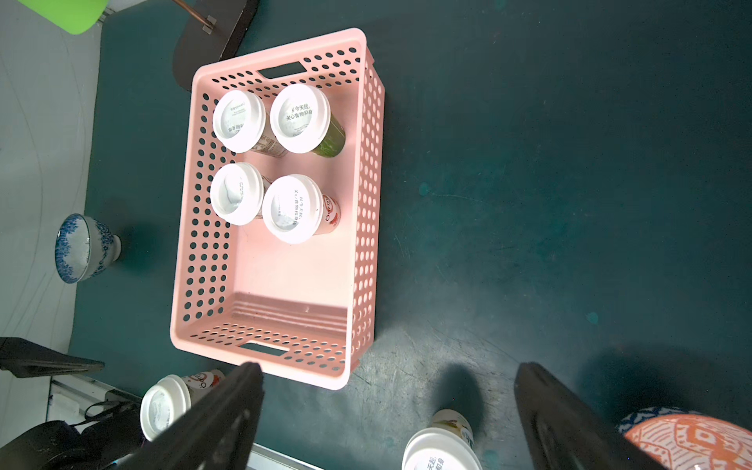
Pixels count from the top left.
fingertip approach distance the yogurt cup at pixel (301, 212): 20.5 centimetres
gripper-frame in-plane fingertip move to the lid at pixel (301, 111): 9.9 centimetres left, then 6.6 centimetres up
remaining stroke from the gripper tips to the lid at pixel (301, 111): 26.9 centimetres
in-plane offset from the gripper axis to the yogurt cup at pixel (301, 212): 9.3 centimetres left, then 2.6 centimetres down
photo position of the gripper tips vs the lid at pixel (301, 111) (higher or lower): lower
